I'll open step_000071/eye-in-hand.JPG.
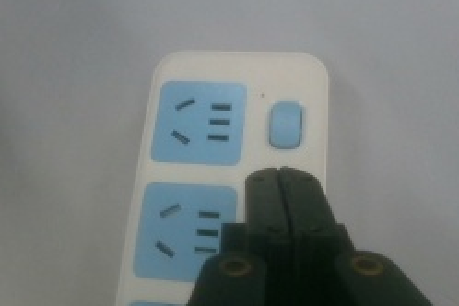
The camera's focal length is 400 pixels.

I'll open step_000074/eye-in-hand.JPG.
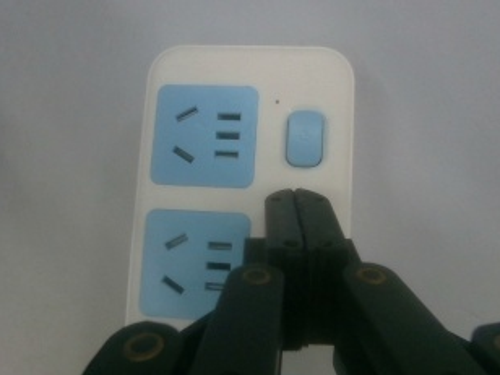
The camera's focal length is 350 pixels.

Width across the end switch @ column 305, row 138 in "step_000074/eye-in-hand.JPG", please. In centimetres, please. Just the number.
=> 1.2
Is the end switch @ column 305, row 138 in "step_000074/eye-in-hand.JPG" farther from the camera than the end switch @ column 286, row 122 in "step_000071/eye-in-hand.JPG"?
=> No
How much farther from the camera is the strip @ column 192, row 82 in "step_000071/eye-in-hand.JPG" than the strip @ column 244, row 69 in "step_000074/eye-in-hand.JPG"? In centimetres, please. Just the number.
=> 4.1
